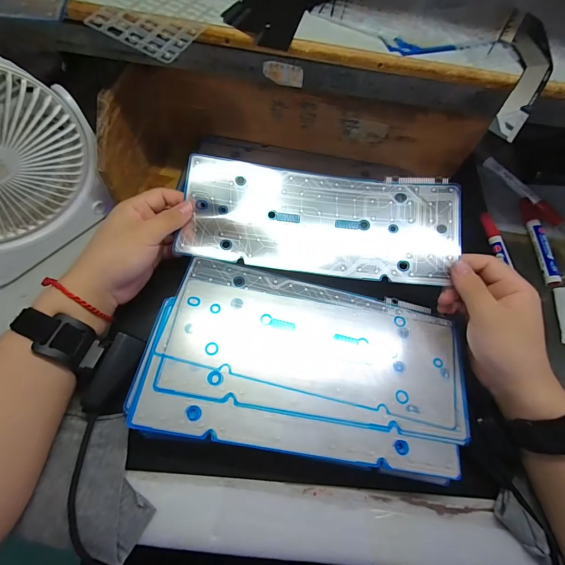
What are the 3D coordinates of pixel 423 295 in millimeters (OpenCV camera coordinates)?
(172, 16, 371)

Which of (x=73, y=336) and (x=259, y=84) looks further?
(x=259, y=84)

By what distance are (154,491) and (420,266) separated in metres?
0.324

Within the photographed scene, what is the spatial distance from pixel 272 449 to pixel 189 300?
15.6cm

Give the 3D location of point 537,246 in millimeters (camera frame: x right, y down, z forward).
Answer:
(358, -50, 428)

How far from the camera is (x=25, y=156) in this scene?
0.285m

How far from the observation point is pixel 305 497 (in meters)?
0.281

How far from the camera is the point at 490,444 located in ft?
0.928

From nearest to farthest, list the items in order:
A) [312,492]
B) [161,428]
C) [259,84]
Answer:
1. [161,428]
2. [312,492]
3. [259,84]

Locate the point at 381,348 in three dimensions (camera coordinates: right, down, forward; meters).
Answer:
(0.097, 0.065, 0.300)

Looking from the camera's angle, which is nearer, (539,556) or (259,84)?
(539,556)

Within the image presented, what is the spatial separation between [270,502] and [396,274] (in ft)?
0.803

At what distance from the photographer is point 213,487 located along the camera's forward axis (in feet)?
0.906

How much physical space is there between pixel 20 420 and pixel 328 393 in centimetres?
25.7

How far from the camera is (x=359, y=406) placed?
275mm

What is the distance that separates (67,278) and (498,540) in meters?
0.462

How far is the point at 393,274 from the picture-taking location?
1.012 ft

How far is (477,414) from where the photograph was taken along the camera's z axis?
0.945 feet

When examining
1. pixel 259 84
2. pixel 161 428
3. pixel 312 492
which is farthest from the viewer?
pixel 259 84

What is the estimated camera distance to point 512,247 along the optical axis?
460 millimetres

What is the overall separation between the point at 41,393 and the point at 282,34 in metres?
0.358

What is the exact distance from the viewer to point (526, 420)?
26.1 centimetres
